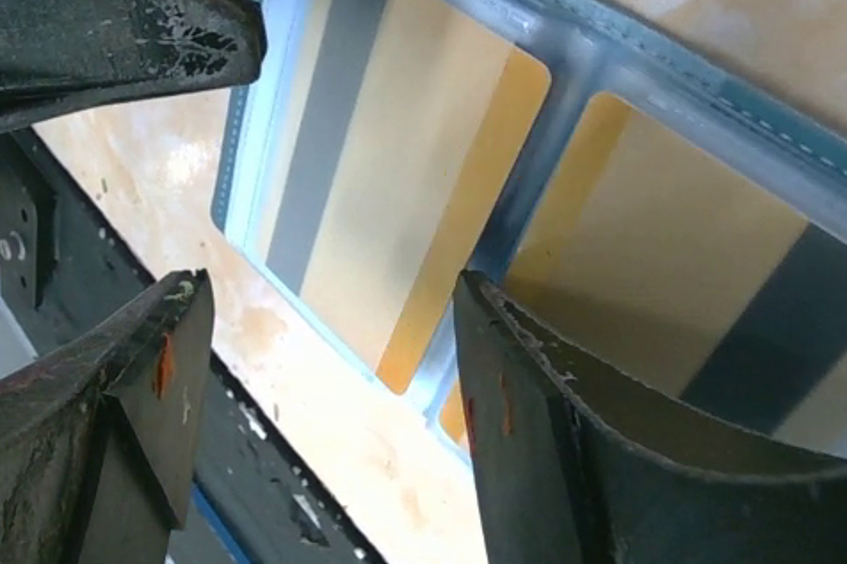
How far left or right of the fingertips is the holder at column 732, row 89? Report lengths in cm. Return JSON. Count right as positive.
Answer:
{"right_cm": 6.0}
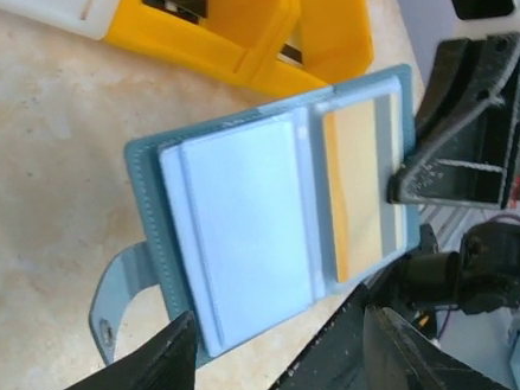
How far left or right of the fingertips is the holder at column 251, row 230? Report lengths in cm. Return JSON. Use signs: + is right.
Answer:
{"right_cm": -1.5}
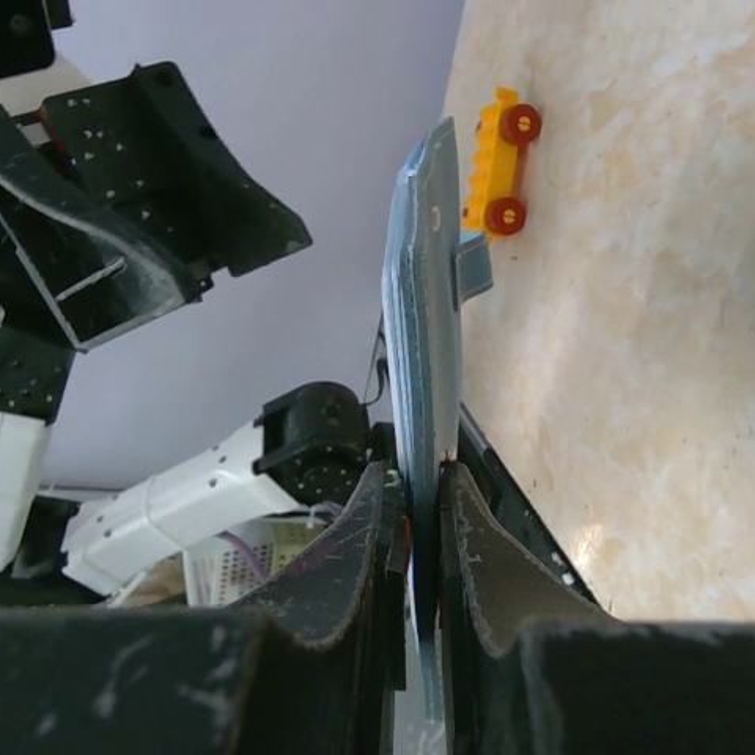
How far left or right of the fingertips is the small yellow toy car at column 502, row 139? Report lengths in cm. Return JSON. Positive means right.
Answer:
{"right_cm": 4.8}
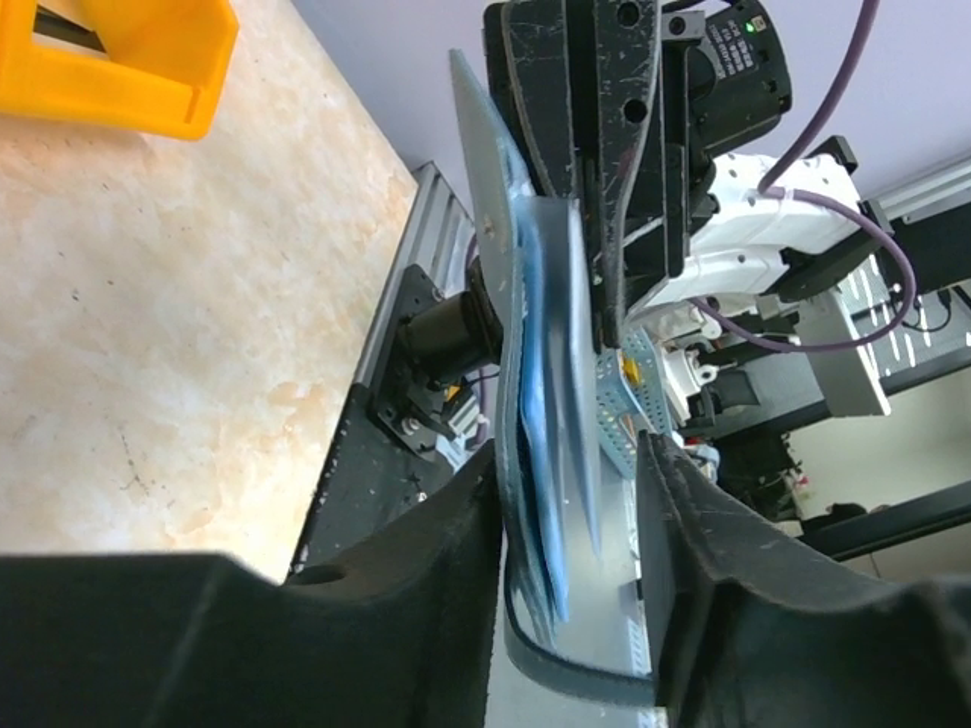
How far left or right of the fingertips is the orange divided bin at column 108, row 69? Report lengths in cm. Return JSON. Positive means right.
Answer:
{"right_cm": -21.1}
